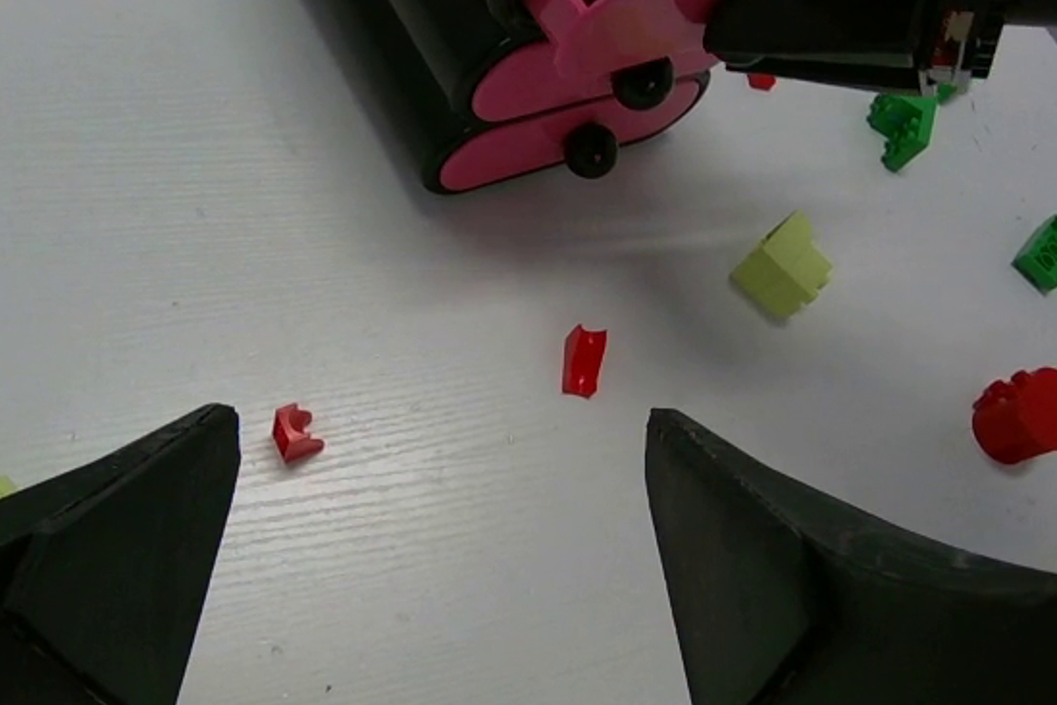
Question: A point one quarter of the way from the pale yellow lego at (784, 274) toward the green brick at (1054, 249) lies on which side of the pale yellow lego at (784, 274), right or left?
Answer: right

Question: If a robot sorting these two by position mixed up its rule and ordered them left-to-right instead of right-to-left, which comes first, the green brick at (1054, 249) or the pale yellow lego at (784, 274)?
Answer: the pale yellow lego

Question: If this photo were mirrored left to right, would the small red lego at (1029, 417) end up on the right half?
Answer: no

